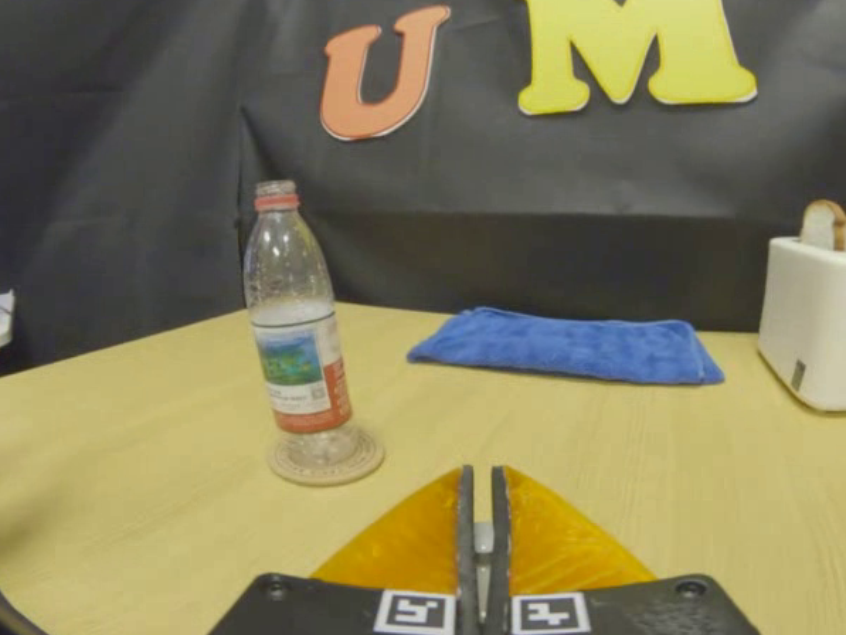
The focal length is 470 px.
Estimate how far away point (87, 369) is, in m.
0.499
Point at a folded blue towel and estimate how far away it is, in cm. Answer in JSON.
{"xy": [567, 346], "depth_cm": 54.1}
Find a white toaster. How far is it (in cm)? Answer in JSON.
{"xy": [842, 322], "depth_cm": 31.9}
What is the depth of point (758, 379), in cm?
44.6
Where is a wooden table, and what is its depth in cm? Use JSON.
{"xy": [713, 489], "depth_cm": 26.8}
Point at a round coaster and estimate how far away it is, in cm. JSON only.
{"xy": [326, 458], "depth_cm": 31.3}
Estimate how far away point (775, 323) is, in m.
0.466
